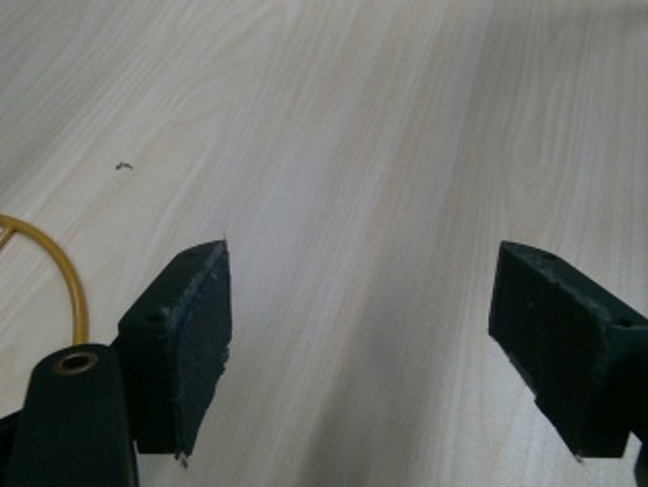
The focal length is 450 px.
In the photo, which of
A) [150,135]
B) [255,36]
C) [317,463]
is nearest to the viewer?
[317,463]

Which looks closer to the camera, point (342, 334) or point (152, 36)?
point (342, 334)

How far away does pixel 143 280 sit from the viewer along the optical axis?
19.8 centimetres

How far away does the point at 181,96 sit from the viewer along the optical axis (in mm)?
255

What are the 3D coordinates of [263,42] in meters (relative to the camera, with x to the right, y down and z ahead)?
(-0.037, -0.124, 0.276)

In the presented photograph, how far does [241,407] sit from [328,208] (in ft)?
0.315

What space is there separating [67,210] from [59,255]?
28 millimetres

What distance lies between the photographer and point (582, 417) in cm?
7.3

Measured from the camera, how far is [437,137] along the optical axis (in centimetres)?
23.4

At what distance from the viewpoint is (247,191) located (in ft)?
0.721

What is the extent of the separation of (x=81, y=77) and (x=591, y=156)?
28.7cm

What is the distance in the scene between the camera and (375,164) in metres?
0.226

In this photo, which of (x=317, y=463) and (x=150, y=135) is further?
(x=150, y=135)

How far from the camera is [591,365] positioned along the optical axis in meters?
0.071

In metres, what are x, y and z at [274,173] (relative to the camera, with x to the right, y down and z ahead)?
(-0.025, -0.035, 0.225)

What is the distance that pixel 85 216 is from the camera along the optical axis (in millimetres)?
216

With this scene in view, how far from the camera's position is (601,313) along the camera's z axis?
0.071 metres

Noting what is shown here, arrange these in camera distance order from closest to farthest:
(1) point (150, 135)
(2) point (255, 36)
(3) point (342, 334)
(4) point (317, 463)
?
(4) point (317, 463), (3) point (342, 334), (1) point (150, 135), (2) point (255, 36)

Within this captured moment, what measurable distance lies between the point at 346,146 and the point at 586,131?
0.125 metres

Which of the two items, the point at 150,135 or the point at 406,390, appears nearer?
the point at 406,390

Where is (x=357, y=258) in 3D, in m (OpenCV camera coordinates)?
(0.015, 0.006, 0.200)

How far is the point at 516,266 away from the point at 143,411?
0.076 meters
